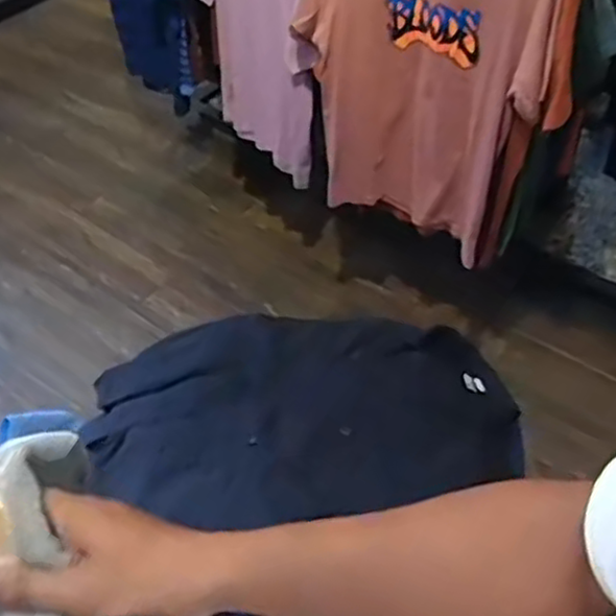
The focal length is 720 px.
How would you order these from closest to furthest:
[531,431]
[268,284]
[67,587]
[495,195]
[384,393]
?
[67,587]
[384,393]
[495,195]
[531,431]
[268,284]

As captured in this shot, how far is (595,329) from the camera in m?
1.917

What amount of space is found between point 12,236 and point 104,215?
28.3cm

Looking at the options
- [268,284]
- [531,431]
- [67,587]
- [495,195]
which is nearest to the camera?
[67,587]

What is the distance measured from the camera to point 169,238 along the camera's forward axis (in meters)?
2.228

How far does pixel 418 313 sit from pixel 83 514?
65.14 inches

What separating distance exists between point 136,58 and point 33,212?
2.062 ft

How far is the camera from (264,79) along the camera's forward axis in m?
1.680

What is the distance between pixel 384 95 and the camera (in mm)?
1453

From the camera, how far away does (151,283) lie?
2.116 meters

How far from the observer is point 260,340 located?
1.149m

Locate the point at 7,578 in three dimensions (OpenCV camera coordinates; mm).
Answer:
(-168, 150, 424)

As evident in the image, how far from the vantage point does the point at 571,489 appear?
0.466m

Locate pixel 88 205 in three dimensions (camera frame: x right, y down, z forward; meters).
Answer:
(-0.711, -0.335, 2.313)

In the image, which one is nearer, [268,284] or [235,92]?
[235,92]

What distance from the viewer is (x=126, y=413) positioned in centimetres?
110.7

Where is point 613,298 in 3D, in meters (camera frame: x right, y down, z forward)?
(0.809, -0.030, 1.919)

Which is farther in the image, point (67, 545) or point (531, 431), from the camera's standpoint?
point (531, 431)

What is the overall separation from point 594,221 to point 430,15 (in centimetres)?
103.3

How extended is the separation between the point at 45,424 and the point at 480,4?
119.2cm

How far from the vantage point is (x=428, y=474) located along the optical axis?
1.031m

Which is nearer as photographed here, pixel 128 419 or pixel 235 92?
pixel 128 419

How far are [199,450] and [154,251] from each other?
128.1cm
